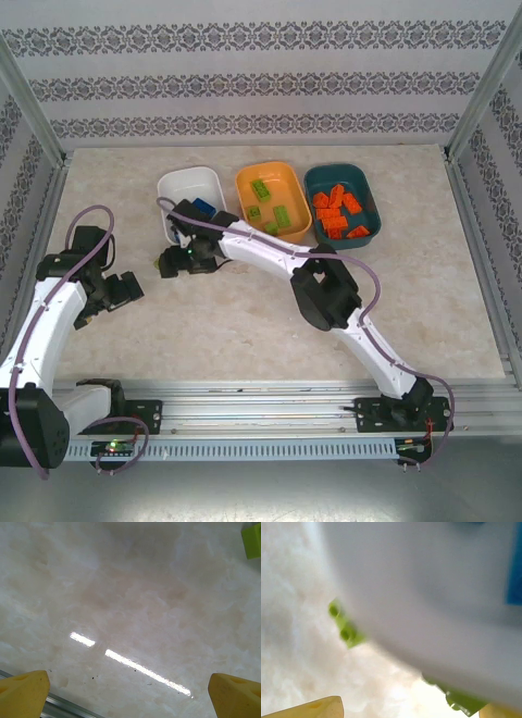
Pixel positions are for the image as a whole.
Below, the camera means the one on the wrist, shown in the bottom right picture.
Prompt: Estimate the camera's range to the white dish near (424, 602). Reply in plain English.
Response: Estimated at 11.0 cm.

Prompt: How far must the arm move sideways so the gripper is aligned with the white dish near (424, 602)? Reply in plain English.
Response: Probably 0.8 cm to the right.

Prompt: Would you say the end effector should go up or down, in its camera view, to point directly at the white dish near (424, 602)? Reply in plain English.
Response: Nudge it up.

